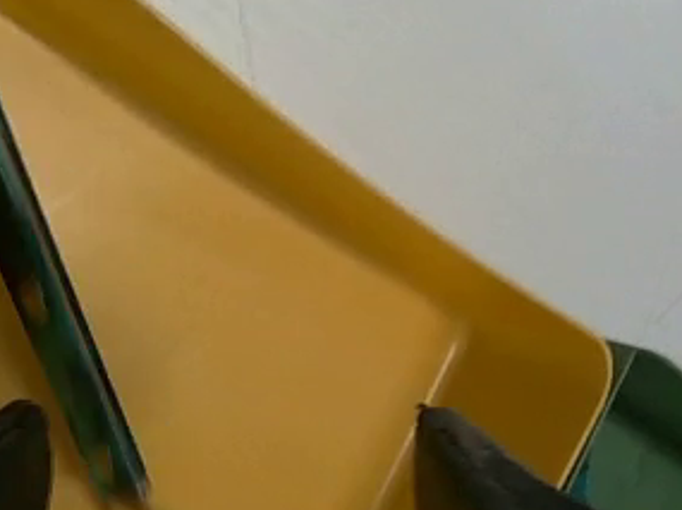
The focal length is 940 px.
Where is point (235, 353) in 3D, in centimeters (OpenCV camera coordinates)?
(-3.0, 2.8, 26.5)

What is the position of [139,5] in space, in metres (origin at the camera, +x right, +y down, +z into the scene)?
(-0.039, -0.048, 0.182)

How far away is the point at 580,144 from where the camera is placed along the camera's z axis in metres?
0.335

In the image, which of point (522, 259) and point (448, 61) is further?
point (522, 259)

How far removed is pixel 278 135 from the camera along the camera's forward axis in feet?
0.737

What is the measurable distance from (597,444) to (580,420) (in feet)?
0.323

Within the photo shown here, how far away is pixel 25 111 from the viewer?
0.730 ft

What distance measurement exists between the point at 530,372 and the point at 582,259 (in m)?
0.070

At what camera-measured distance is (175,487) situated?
0.852 ft

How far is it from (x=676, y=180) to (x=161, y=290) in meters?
0.214

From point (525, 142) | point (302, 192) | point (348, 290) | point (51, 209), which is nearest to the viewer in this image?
point (51, 209)

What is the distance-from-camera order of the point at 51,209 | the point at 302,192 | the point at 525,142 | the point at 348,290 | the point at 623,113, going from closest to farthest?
the point at 51,209 → the point at 302,192 → the point at 348,290 → the point at 525,142 → the point at 623,113

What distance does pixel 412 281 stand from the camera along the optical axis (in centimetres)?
29.4

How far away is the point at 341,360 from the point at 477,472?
6.95 inches

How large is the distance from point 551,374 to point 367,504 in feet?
0.235

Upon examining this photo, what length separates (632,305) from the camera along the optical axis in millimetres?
364

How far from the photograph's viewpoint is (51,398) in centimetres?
23.5

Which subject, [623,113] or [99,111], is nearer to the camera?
[99,111]

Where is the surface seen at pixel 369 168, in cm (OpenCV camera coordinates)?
(0.8, -2.5, 28.5)

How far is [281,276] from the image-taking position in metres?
0.271

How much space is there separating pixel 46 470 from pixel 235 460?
129 mm

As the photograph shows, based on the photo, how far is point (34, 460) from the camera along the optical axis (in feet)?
0.449

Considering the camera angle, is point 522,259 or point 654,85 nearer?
point 522,259
